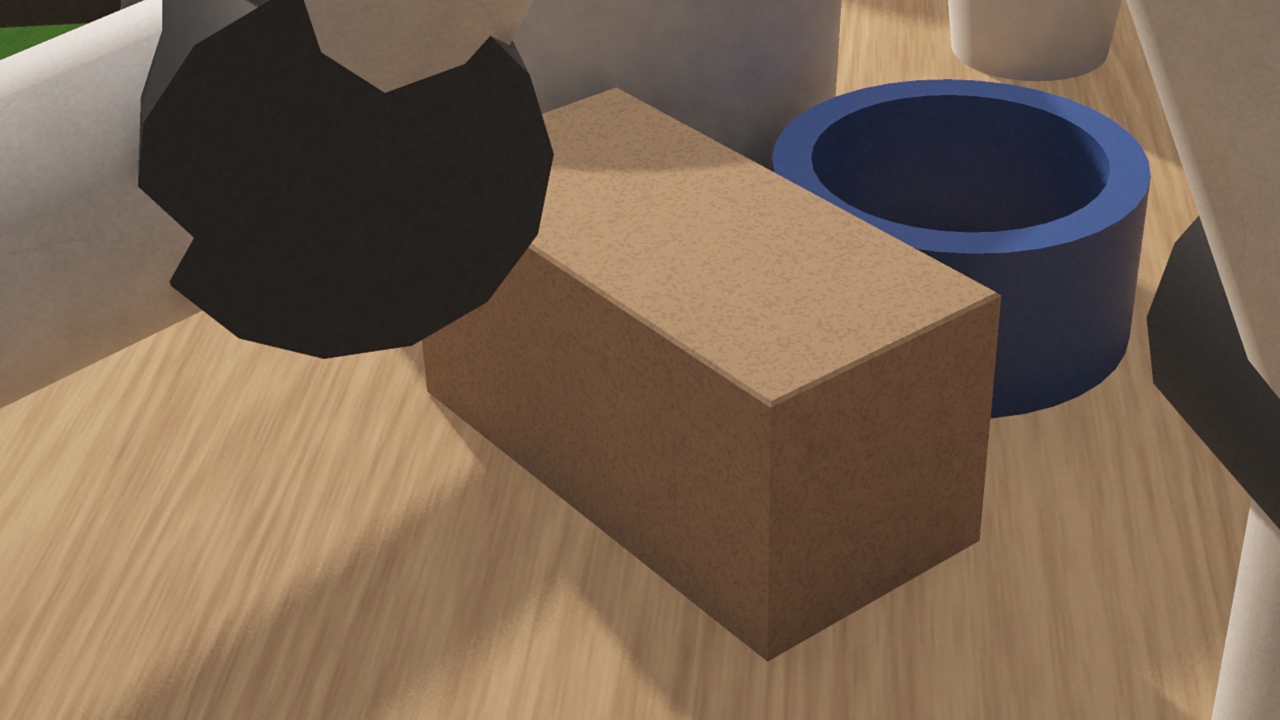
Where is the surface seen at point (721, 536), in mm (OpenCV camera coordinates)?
(17, 37, 415)

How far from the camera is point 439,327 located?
0.27 metres

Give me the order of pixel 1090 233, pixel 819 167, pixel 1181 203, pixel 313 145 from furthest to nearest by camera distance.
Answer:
pixel 1181 203 > pixel 819 167 > pixel 1090 233 > pixel 313 145

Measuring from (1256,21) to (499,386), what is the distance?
0.29 metres

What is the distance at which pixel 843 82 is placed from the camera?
2.156 feet

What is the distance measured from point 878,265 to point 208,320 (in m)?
0.21

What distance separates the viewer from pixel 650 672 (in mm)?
418

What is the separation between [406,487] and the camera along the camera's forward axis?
1.559ft

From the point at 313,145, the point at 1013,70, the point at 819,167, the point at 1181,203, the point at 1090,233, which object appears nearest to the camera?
the point at 313,145

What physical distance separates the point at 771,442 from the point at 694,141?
113 millimetres

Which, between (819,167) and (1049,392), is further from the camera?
(819,167)

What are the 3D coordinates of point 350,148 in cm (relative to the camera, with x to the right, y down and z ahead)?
(-3.7, -2.7, 25.1)

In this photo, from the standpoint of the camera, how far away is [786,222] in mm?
442

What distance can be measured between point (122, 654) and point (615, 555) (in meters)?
0.11

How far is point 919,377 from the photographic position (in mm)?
409

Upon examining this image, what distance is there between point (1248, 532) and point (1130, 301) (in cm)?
23.6

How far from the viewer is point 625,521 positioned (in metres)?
0.45

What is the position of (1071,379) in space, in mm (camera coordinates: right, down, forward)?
(108, 5, 495)

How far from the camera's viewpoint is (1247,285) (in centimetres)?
23.6

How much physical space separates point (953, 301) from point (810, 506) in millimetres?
53

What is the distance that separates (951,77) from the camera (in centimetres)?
65.8

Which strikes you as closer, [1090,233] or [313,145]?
[313,145]
